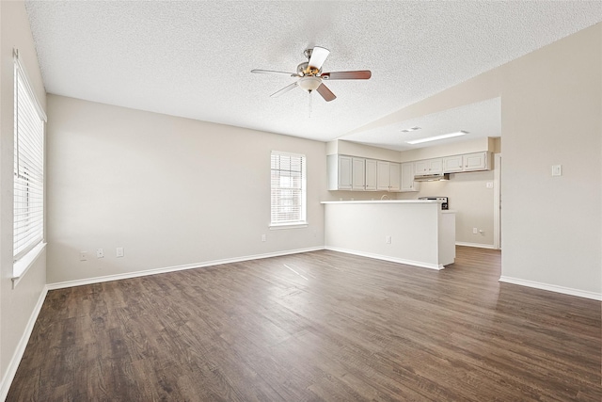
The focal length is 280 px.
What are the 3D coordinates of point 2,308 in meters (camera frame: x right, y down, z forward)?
(-1.69, 0.61, 1.59)

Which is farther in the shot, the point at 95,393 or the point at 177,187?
the point at 177,187

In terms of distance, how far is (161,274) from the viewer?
4250 mm

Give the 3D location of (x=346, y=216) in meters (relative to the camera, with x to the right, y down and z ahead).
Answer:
(0.97, 0.32, 5.96)

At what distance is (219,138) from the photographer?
4.96 meters

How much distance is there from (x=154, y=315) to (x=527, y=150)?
185 inches

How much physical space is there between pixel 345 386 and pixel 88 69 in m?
3.87

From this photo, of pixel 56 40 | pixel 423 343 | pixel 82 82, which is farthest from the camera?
pixel 82 82

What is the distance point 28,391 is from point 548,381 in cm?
303

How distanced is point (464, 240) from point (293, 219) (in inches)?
171

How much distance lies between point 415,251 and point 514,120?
2.35 metres

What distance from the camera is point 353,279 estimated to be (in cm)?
390

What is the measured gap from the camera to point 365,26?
277 centimetres

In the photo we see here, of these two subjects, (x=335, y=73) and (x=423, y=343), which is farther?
(x=335, y=73)

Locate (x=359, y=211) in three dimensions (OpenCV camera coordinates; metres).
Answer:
(1.19, 0.21, 5.66)

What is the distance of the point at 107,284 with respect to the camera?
12.2ft

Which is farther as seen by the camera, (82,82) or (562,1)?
(82,82)

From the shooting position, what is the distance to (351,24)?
2.72 meters

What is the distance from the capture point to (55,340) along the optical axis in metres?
2.22

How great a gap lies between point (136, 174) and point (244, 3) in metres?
2.92

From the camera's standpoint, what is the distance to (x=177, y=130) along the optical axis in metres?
4.51

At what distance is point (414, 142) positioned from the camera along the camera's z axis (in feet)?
21.7

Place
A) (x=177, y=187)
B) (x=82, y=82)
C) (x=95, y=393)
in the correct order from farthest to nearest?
1. (x=177, y=187)
2. (x=82, y=82)
3. (x=95, y=393)
